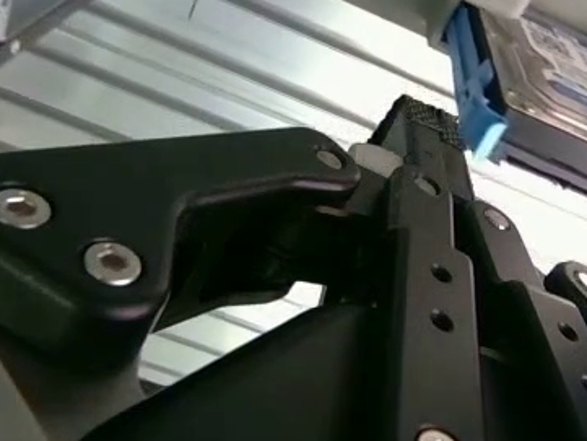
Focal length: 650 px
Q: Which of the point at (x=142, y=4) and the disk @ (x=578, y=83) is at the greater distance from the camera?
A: the point at (x=142, y=4)
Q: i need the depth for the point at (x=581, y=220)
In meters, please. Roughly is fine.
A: 0.41 meters
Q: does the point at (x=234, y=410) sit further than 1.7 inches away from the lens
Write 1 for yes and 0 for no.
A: 1
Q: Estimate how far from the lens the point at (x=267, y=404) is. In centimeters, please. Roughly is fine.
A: 7 centimeters
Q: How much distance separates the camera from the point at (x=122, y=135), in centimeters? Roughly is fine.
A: 42 centimeters
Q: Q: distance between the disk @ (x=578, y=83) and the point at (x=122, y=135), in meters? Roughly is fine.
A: 0.28 meters
